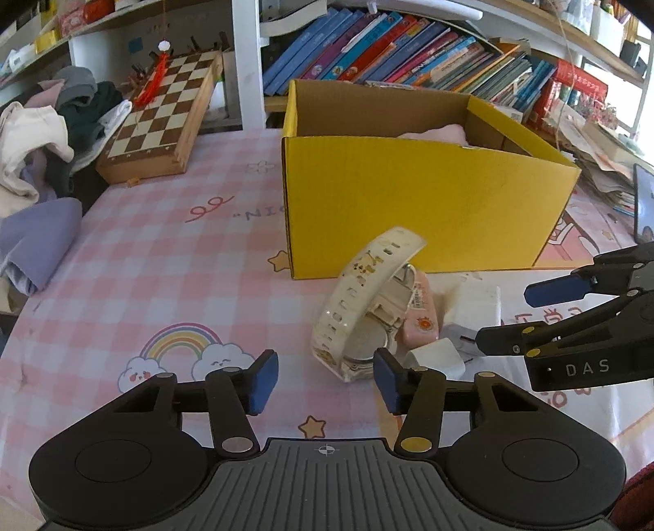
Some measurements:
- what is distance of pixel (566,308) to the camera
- 23.0 centimetres
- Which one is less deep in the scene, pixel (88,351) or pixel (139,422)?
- Pixel (139,422)
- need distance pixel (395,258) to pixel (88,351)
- 24.2 centimetres
